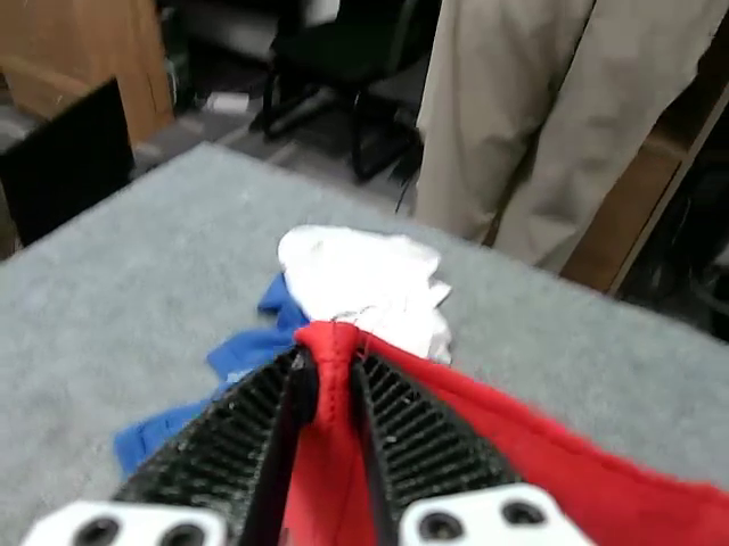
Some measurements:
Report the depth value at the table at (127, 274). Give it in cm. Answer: 52.5 cm
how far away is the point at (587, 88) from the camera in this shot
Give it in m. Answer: 0.711 m
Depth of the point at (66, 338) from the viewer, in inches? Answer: 18.2 in
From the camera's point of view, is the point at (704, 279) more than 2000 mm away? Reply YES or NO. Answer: NO
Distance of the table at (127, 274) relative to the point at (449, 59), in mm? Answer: 547 mm
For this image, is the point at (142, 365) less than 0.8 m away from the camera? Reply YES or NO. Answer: YES
